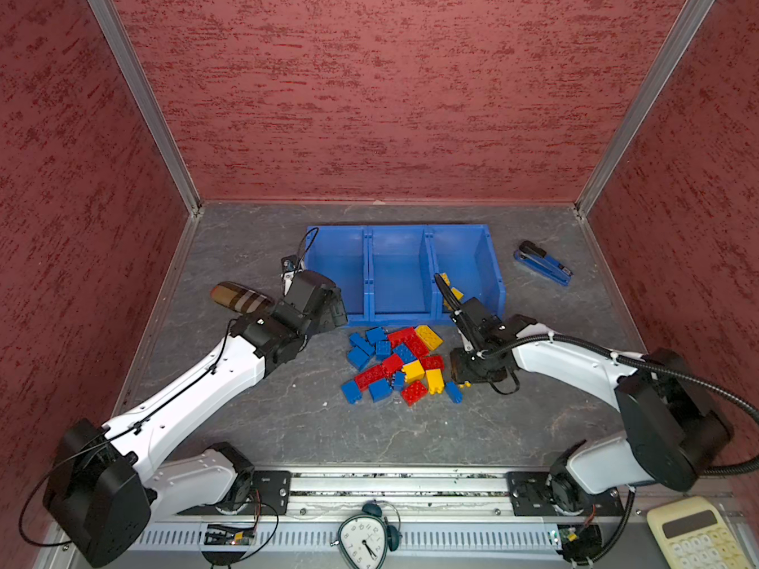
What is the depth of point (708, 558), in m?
0.680
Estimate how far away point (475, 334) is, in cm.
71.1
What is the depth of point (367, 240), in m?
1.009
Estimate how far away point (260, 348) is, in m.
0.540
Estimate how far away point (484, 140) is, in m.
1.083
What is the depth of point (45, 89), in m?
0.705
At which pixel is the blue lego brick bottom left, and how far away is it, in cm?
(351, 390), 88.2 cm
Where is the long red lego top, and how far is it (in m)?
(410, 337), 0.945 m
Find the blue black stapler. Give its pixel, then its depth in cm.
(534, 257), 107.6 cm
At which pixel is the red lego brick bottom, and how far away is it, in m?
(412, 394), 0.862 m
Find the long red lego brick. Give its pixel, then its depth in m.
(395, 363), 0.912 m
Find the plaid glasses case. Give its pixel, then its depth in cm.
(235, 297), 99.0 cm
